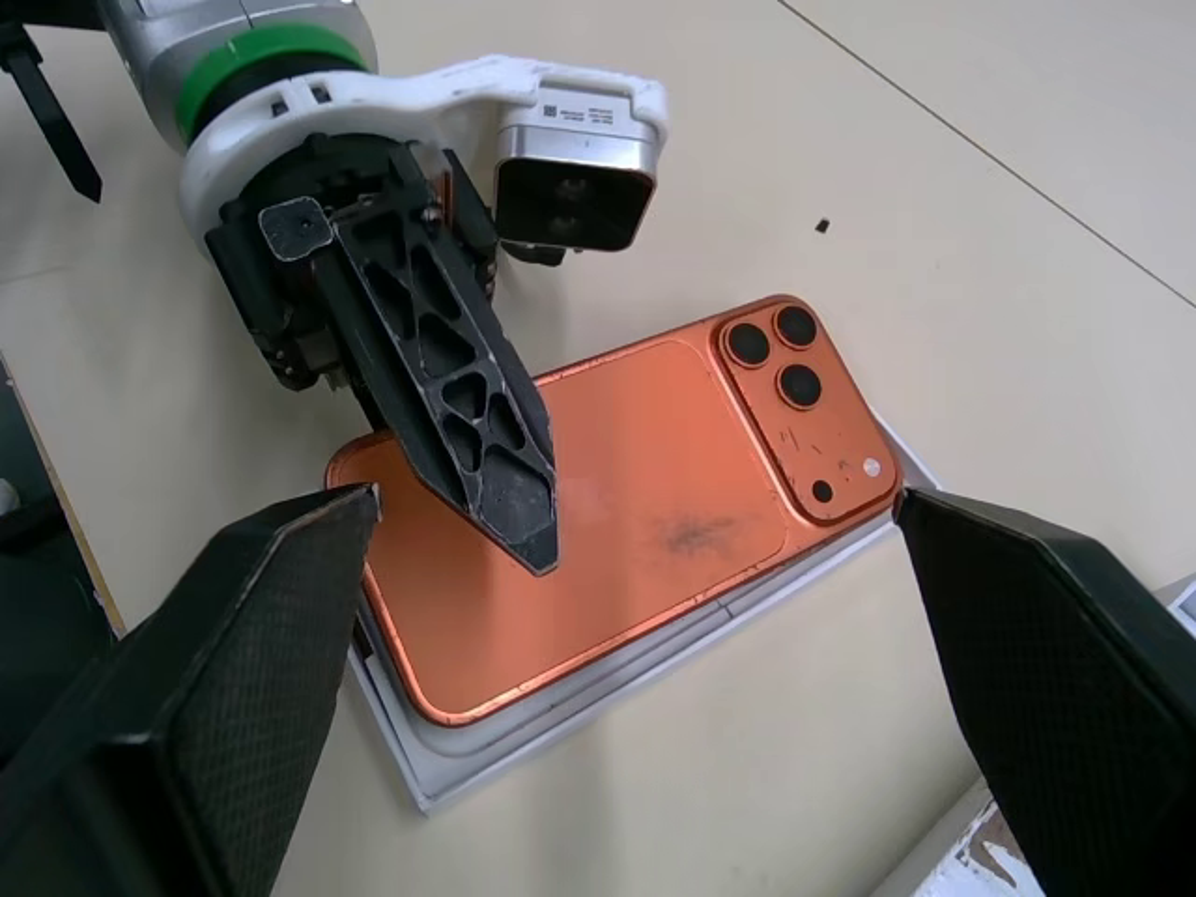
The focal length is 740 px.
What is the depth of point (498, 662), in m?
0.166
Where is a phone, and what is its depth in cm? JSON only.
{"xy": [724, 447], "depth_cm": 20.4}
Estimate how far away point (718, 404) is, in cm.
21.0
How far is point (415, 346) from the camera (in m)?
0.134
